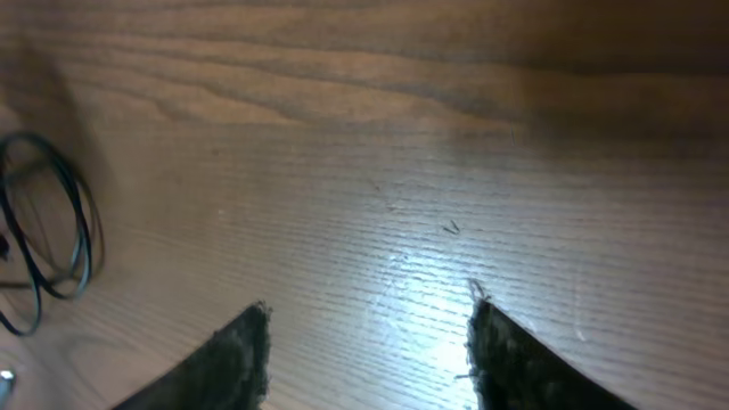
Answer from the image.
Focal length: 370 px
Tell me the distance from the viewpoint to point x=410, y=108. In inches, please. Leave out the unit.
6.3
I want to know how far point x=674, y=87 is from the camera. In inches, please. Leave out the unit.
4.7
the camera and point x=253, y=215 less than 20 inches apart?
yes
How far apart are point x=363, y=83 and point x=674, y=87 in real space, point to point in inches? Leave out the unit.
4.4
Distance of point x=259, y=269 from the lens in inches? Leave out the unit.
8.5
